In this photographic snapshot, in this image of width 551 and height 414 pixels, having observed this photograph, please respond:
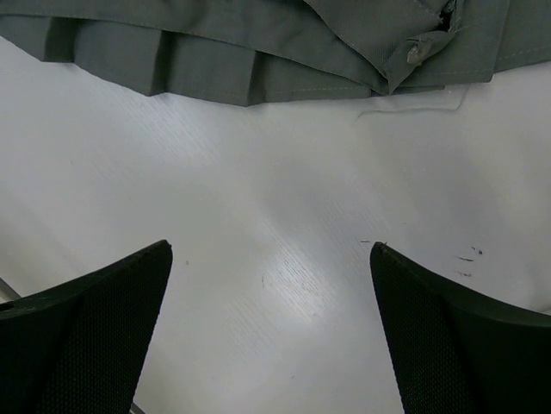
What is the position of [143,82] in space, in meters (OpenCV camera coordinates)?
(-0.097, -0.084, 0.232)

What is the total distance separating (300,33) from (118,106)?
0.156m

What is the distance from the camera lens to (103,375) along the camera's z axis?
9.4 centimetres

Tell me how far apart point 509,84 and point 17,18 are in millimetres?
339

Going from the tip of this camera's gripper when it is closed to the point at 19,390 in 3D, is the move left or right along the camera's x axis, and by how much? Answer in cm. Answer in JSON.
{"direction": "left", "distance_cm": 4.6}

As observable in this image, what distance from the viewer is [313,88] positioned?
0.217 meters

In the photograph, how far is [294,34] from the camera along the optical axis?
8.22 inches

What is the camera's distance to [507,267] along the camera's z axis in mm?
265

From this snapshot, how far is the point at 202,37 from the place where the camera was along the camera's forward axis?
21.9cm

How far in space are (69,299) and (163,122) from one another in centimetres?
20.8

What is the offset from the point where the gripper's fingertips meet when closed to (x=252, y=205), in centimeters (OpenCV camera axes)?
(-1.9, -1.8, 13.1)

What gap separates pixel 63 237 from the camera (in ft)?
1.064

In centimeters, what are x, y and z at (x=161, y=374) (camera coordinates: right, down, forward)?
(-13.6, 19.0, 37.5)

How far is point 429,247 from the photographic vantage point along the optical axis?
0.884 ft

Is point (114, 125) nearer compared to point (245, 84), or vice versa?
point (245, 84)

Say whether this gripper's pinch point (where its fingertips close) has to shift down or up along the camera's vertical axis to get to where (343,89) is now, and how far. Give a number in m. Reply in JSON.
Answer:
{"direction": "up", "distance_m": 0.092}

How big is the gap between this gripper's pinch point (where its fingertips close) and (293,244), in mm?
140

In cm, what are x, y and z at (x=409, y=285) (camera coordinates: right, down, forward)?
(3.8, 2.4, 10.1)

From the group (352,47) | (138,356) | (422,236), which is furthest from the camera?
(422,236)

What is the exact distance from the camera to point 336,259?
0.941ft

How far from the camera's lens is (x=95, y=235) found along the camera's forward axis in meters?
0.317

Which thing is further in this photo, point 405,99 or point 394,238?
point 394,238

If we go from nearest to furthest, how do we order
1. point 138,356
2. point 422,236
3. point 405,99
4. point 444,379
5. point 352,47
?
point 444,379 → point 138,356 → point 352,47 → point 405,99 → point 422,236

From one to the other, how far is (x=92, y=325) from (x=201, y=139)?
197mm

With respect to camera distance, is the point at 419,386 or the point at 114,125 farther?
the point at 114,125

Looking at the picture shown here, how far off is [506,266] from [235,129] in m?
0.239

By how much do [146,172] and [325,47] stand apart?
176 millimetres
